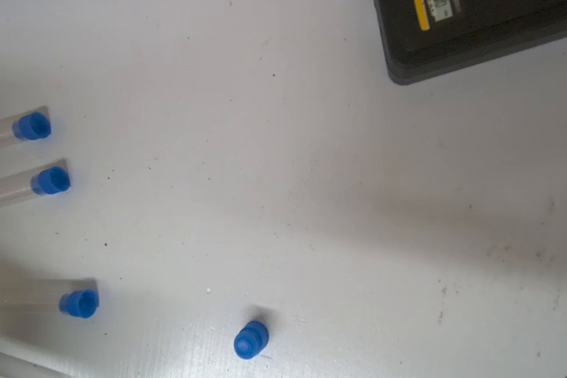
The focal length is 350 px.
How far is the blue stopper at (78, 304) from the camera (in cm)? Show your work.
True size ≈ 2.4 cm
Opposite edges: (58, 304), (98, 304)
Apparent size = 98 − 58 = 40 px
Distance = focal length × true size / apparent size = 350 × 2.4 / 40 = 21.0 cm
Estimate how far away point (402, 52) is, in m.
0.161
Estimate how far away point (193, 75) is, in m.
0.215
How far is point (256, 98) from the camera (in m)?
0.204
